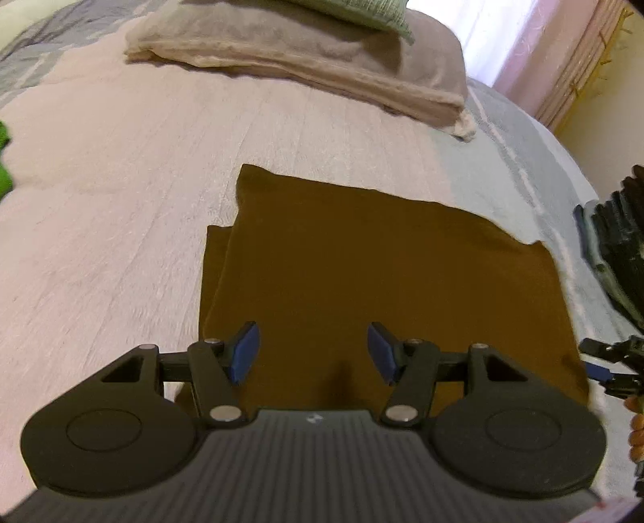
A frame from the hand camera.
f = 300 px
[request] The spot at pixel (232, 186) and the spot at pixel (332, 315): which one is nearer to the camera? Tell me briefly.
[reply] The spot at pixel (332, 315), it seems.
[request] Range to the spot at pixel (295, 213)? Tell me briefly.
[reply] Roughly 289 mm from the viewpoint.
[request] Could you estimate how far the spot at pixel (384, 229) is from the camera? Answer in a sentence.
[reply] It's 305 mm away.
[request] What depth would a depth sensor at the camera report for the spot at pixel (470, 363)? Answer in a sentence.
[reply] I'd say 80 mm.
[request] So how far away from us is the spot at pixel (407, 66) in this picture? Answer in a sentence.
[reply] The spot at pixel (407, 66) sits about 453 mm away.
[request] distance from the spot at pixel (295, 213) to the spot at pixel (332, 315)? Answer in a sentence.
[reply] It comes to 109 mm.
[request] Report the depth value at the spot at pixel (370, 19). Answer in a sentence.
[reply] The camera is 392 mm from the spot at pixel (370, 19).
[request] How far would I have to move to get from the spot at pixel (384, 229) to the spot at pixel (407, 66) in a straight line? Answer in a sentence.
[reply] My estimate is 366 mm.
